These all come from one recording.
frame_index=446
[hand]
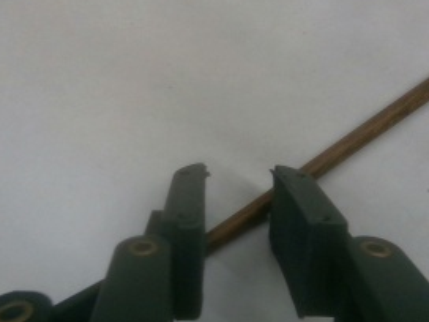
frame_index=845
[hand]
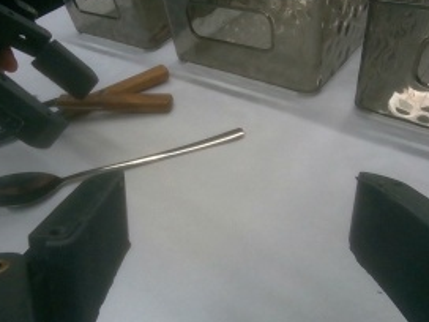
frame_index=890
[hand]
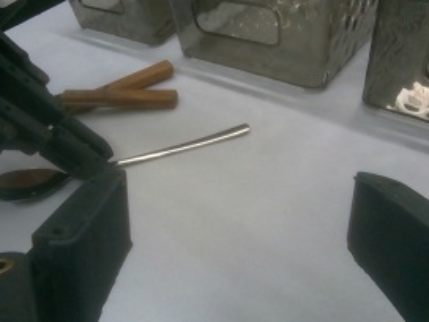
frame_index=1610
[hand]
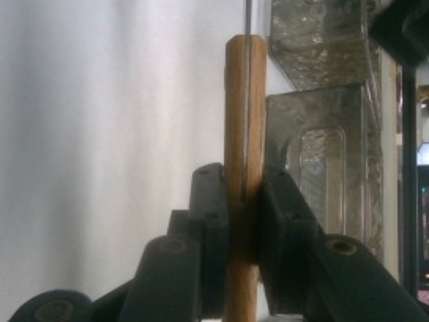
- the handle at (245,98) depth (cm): 9.0
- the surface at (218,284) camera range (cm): 7.2
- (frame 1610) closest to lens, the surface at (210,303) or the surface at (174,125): surface at (210,303)
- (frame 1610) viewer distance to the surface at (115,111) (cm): 13.2
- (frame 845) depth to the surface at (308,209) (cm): 19.4
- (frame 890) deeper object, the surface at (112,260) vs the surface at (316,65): surface at (316,65)
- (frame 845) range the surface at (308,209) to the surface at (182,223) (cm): 7.3
